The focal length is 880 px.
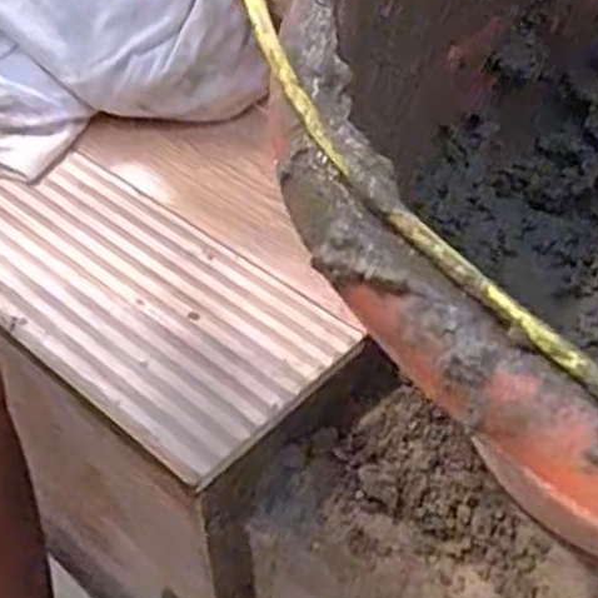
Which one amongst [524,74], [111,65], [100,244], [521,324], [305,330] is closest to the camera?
[521,324]

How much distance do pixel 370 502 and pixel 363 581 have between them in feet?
0.099

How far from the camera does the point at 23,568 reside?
0.390 m

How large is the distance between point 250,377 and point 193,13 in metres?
0.224

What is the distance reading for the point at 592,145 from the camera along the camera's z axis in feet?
1.202

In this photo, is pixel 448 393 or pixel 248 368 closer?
pixel 448 393

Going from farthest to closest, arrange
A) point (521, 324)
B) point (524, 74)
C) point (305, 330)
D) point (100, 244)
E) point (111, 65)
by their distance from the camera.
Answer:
point (111, 65) → point (100, 244) → point (305, 330) → point (524, 74) → point (521, 324)

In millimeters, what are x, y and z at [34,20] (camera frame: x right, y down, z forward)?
(-148, -157, 496)

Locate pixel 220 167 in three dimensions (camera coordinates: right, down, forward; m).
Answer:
(-0.043, -0.072, 0.479)

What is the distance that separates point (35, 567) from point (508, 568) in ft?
0.657

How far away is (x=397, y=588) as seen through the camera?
0.340 metres

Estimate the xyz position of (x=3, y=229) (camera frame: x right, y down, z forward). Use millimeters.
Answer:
(-143, -34, 437)

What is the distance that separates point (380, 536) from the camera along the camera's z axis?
1.153ft

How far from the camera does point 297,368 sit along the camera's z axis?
1.218ft

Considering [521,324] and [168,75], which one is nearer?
[521,324]

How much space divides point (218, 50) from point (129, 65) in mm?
50

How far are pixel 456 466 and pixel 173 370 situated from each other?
0.124 m

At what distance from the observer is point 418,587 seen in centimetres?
34.0

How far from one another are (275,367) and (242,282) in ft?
0.183

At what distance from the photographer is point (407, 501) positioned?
0.358 m

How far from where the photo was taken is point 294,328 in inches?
15.28

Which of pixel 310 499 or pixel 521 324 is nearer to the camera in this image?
pixel 521 324

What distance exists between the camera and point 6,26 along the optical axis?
1.632 ft
